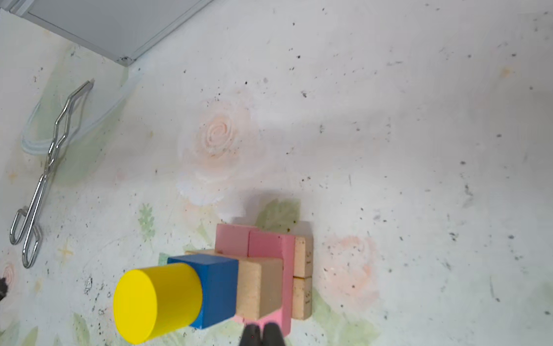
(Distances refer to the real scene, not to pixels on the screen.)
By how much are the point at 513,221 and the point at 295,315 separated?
13.7 centimetres

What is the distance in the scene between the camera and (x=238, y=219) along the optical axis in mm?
272

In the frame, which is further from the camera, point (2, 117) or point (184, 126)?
point (2, 117)

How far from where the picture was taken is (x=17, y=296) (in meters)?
0.420

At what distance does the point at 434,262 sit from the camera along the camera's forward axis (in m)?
0.202

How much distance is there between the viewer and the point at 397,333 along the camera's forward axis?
0.208 m

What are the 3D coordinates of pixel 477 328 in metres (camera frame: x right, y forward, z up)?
(0.109, 0.190, -0.078)

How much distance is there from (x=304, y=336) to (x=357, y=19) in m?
0.215

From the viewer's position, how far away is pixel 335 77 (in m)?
0.245

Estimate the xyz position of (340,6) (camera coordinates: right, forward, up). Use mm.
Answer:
(49, 250, 120)

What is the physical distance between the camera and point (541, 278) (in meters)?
0.179

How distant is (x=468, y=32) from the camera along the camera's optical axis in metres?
0.207

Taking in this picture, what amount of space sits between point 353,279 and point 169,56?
10.59 inches

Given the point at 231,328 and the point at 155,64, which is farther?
the point at 155,64

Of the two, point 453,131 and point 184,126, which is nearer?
point 453,131

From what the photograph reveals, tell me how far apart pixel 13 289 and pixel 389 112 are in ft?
1.656

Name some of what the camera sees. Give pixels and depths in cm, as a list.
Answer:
- pink bricks (268, 245): 22.2 cm

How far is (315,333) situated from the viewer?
0.760ft
